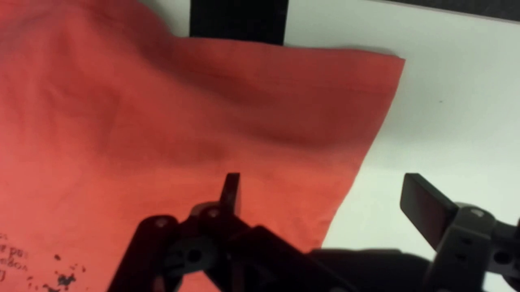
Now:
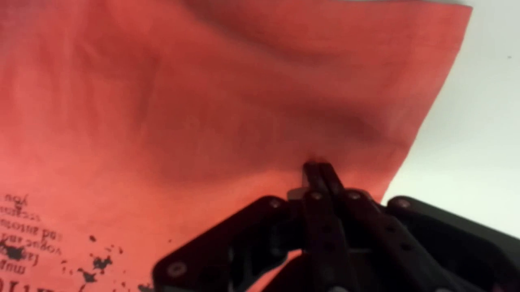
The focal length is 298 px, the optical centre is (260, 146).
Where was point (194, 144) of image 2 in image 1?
[155, 170]
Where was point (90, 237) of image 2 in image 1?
[55, 255]
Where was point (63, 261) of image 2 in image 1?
[29, 277]
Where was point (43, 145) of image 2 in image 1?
[10, 169]
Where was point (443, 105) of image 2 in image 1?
[384, 139]
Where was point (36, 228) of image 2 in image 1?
[4, 246]
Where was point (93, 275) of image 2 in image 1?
[58, 290]
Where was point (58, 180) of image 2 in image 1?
[25, 200]
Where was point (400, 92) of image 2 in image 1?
[344, 128]
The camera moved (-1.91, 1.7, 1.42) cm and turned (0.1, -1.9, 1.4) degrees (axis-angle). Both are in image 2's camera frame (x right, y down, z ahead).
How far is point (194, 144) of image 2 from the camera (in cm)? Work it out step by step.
Match in image 1: (155, 170)
Lens distortion: small
With the camera's turn undone = (155, 170) rotated by (-0.1, 1.9, -1.4) degrees = (167, 173)
Disparity in y = 173 - 144 = 29 px
Pixels from centre = 173 - 146 = 27 px
Depth = (focal length × move down - pixels from centre × move ahead) / disparity = (298 × 1.7 - 27 × 1.42) / 29 = (506.6 - 38.34) / 29 = 468.26 / 29 = 16.1 cm
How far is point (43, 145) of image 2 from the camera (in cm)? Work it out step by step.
Match in image 1: (10, 169)
Lens distortion: small
With the camera's turn undone = (10, 169) rotated by (-0.1, 1.9, -1.4) degrees = (27, 175)
Disparity in y = 175 - 145 = 30 px
Pixels from centre = 175 - 146 = 29 px
Depth = (focal length × move down - pixels from centre × move ahead) / disparity = (298 × 1.7 - 29 × 1.42) / 30 = (506.6 - 41.18) / 30 = 465.42 / 30 = 15.5 cm
